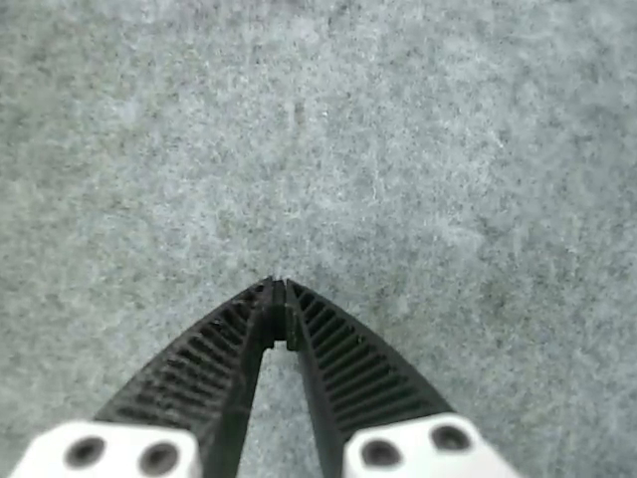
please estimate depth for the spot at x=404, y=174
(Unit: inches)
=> roughly 5.6 in
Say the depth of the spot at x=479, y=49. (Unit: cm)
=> roughly 14.3 cm
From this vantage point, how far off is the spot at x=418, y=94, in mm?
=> roughly 143 mm
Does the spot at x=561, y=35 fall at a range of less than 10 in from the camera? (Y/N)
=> Y
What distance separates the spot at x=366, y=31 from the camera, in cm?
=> roughly 14.4 cm
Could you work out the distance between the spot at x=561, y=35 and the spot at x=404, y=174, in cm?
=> roughly 6.7 cm
